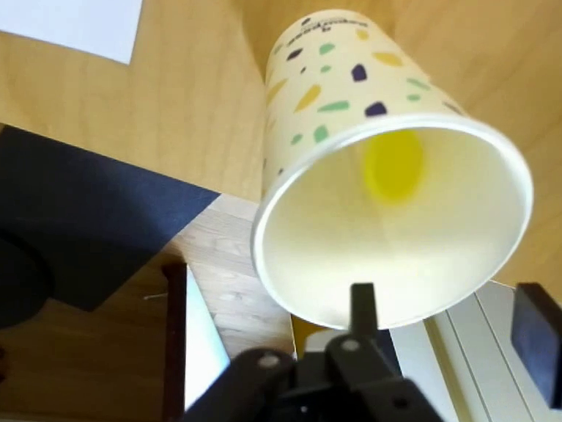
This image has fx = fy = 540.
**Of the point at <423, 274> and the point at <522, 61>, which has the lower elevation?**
The point at <522, 61>.

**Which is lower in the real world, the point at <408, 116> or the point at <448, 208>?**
The point at <448, 208>.

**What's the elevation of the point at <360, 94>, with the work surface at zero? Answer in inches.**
Roughly 3.4 in.

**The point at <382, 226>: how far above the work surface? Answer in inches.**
Roughly 2.8 in.

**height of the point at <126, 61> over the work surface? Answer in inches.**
Roughly 0.0 in.

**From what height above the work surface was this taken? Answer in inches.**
Roughly 8.7 in.

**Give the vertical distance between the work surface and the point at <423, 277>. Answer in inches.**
Roughly 3.9 in.

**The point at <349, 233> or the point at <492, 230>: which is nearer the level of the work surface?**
The point at <349, 233>.

